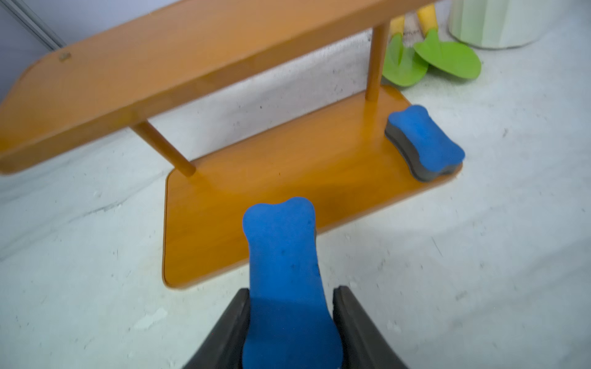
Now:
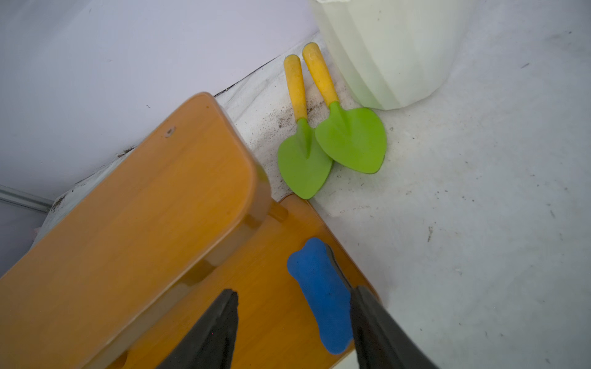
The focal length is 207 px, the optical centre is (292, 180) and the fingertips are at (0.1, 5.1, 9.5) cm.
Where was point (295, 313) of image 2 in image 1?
[379, 159]
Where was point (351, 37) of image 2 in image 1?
out of view
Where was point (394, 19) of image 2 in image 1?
out of view
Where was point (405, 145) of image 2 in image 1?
[493, 75]
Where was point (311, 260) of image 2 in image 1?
[413, 117]
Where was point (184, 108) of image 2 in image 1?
out of view
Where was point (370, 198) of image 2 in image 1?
[455, 103]
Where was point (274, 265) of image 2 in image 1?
[362, 128]
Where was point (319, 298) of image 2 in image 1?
[420, 138]
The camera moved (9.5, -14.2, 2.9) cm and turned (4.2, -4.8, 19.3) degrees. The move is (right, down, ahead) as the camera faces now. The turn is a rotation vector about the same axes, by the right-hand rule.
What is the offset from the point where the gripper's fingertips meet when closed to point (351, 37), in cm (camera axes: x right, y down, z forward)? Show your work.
In image 1: out of view, so can't triangulate
Depth ≈ 16.3 cm
Right of the camera ≈ 4.6 cm
Down from the camera ≈ -10.5 cm
Offset = (right, down, depth) − fingertips = (4.6, -10.5, 16.3) − (0.1, 5.1, 9.5) = (4.5, -15.6, 6.8) cm
Between the fingers? no
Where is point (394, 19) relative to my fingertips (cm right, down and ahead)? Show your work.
In image 1: out of view, so can't triangulate
Depth ≈ 14.2 cm
Right of the camera ≈ 7.0 cm
Down from the camera ≈ -10.3 cm
Offset = (right, down, depth) − fingertips = (7.0, -10.3, 14.2) − (0.1, 5.1, 9.5) = (6.9, -15.4, 4.7) cm
Between the fingers? no
